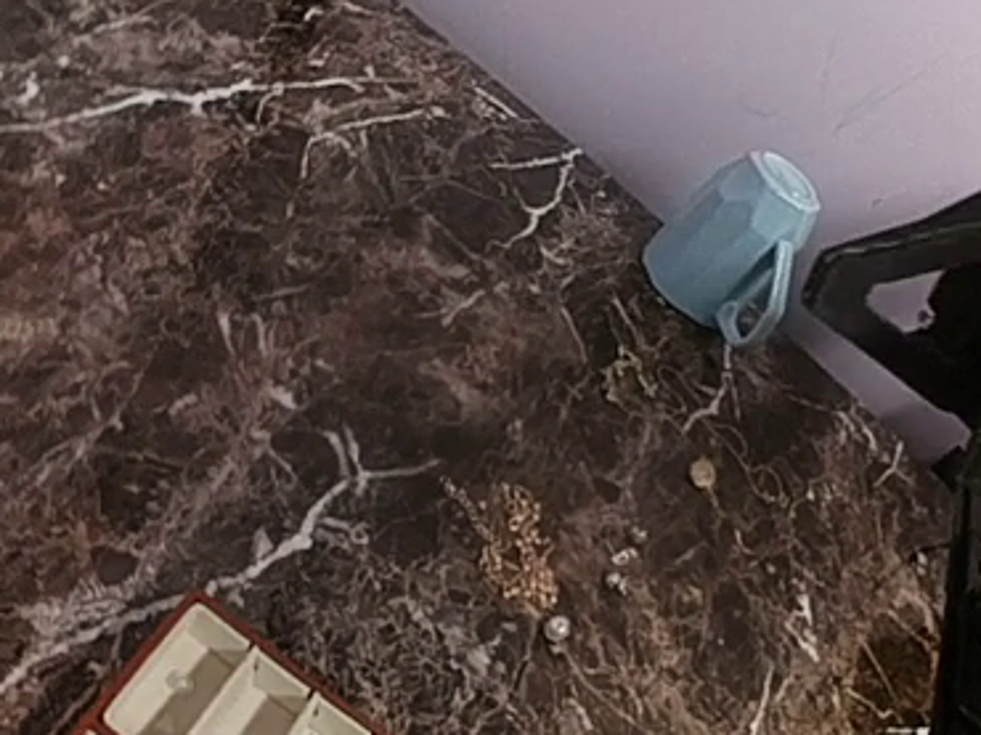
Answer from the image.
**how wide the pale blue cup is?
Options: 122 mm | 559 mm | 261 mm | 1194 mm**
122 mm

